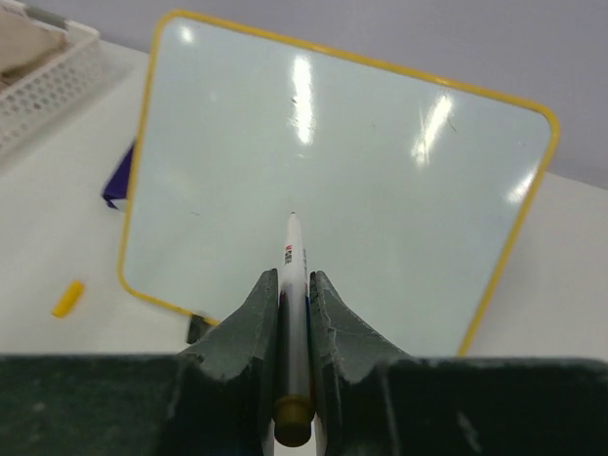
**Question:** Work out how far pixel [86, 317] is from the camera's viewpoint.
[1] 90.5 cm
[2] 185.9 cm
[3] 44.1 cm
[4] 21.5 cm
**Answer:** 3

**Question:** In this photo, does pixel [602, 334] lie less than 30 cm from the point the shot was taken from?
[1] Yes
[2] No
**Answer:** 2

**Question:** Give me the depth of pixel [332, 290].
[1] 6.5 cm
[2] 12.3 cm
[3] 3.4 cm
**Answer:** 2

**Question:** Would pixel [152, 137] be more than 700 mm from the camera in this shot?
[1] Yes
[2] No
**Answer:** 2

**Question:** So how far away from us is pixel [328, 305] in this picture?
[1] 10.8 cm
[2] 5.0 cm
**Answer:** 1

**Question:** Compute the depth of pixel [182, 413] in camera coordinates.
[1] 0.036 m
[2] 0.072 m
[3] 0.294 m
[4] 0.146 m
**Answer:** 1

